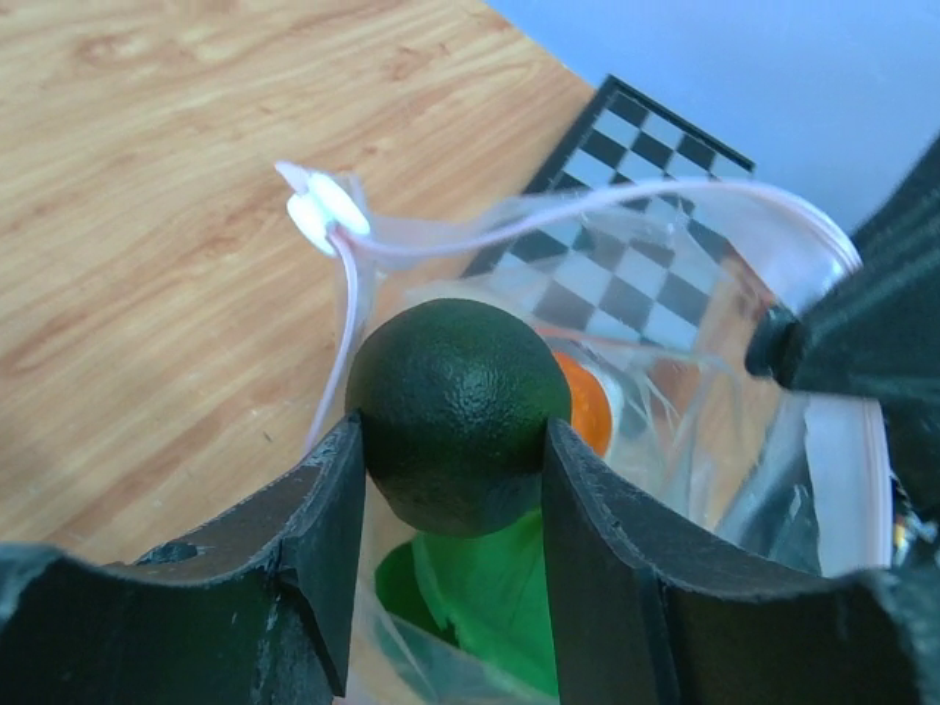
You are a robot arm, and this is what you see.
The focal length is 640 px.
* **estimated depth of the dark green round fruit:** 5.2 inches
